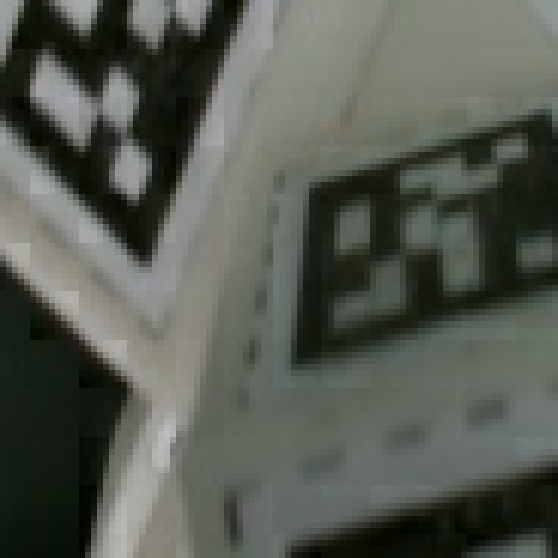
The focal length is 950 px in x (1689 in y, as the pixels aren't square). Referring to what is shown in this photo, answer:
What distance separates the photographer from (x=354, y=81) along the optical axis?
8.8 centimetres

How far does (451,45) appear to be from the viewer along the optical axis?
0.087m

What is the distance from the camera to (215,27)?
8.6 centimetres

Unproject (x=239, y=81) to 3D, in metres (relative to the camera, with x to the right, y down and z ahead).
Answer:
(-0.004, -0.010, 0.087)

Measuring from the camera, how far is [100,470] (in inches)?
8.14

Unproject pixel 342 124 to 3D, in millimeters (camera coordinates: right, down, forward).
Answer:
(6, -8, 89)

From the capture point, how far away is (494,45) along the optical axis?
0.086 meters

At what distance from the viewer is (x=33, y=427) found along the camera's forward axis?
20.6 centimetres

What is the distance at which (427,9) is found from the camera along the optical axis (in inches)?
3.39

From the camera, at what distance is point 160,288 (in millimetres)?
92

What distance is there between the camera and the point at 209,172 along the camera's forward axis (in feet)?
0.293
